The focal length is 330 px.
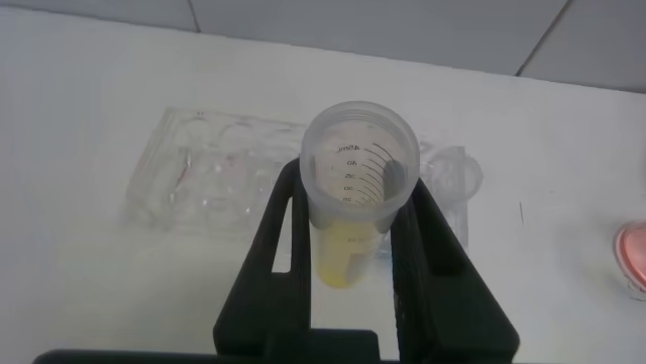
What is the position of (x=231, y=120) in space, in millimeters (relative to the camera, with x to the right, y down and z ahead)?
(-94, -68, 345)

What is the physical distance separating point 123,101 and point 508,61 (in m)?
0.438

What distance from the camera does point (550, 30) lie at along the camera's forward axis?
0.342 metres

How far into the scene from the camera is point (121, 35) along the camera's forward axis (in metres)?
0.400

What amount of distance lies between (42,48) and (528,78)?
58.5 cm

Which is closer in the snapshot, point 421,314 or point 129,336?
point 421,314

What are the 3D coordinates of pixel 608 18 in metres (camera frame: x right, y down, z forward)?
(0.285, -0.165, 0.322)

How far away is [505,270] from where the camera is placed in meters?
0.281

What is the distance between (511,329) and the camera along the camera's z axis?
0.066 meters

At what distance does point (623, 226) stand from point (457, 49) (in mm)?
245

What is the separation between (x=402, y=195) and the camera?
0.311 feet

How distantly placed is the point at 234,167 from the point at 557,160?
0.330 m

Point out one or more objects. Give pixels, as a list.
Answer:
- clear rack [211,177]
- beaker [451,181]

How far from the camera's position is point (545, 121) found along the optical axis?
14.30 inches

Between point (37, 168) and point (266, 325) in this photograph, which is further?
point (37, 168)

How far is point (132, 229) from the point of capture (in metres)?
0.285

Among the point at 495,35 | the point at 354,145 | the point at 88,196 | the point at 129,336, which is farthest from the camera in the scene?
the point at 495,35

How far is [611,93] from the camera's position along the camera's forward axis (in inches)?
15.28
